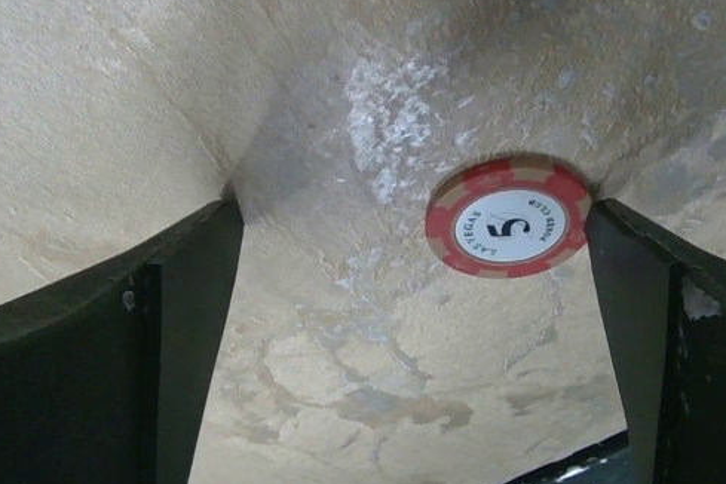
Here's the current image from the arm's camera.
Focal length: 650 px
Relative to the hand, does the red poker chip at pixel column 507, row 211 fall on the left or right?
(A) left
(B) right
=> B
